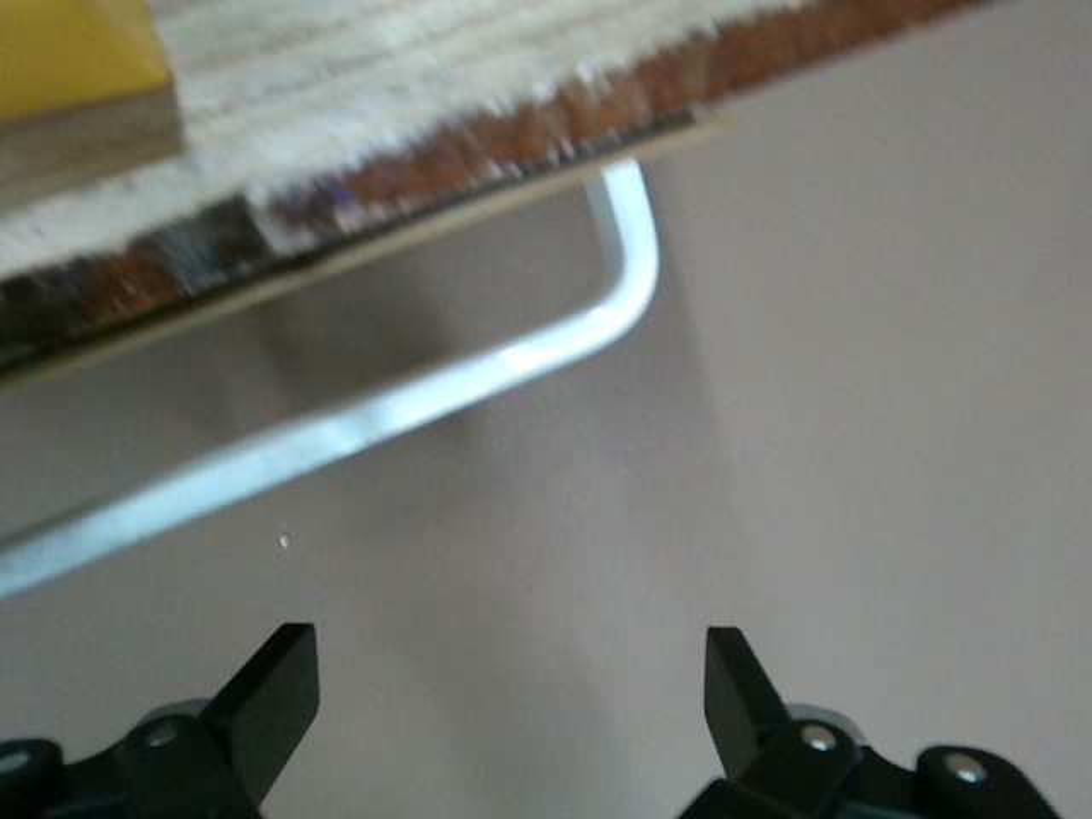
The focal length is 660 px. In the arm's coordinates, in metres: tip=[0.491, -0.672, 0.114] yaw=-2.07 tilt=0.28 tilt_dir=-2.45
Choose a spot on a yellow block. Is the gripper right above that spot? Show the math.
Yellow block: at (70, 52)
Spot straight below the gripper: (452, 511)
Gap right in the picture ≈ -0.088 m
Gap up in the picture ≈ 0.146 m
Picture right, in the arm's axes = (cos(yaw), sin(yaw)) = (cos(-2.07), sin(-2.07)) = (-0.479, -0.878)
Picture up, in the arm's axes = (-sin(yaw), cos(yaw)) = (0.878, -0.479)
Move = gap right × picture right + gap up × picture up = -0.088 × (-0.479, -0.878) + 0.146 × (0.878, -0.479) = (0.170, 0.007) m
Target = tip + move = (0.491, -0.672) + (0.170, 0.007) = (0.661, -0.665) m
Distance to move = √(0.170² + 0.007²) = 0.170 m
Lined up (within 0.02 m)? 0.170 ≥ 0.02, so no
